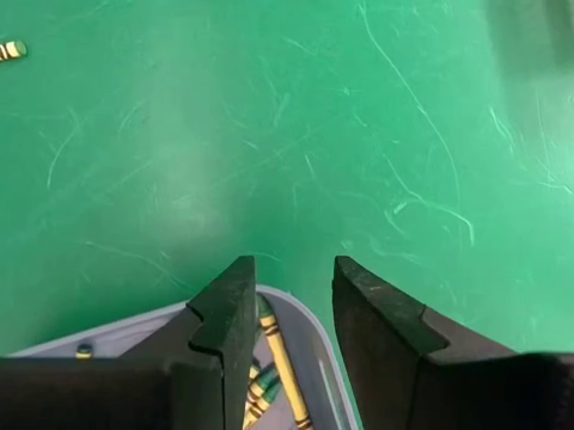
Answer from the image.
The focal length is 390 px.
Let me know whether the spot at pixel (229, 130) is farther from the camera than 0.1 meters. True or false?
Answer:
True
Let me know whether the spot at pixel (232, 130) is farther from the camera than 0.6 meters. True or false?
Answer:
False
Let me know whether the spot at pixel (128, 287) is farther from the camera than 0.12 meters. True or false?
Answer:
True
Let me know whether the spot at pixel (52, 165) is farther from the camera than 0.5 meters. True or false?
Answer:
False
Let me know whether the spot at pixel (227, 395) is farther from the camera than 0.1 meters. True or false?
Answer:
False
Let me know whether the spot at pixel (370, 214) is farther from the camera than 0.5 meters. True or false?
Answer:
False
